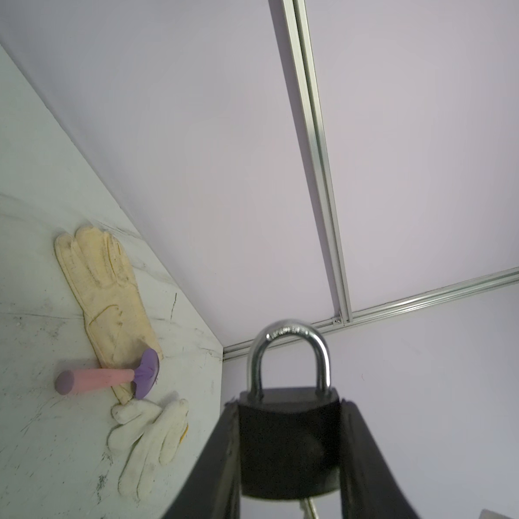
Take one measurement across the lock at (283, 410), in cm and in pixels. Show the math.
Real size ≈ 3.1 cm
Opposite edges: (238, 410), (340, 410)
Size in the image = 340 - 238 = 102 px
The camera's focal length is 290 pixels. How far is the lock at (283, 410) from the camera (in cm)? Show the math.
Depth = focal length · real size / size in the image = 290 · 3.1 / 102 = 8.8 cm
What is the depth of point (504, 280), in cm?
85.8
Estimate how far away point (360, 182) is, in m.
0.60
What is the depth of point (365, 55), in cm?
45.5
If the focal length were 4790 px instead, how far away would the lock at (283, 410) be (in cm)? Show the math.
Depth = focal length · real size / size in the image = 4790 · 3.1 / 102 = 145.6 cm
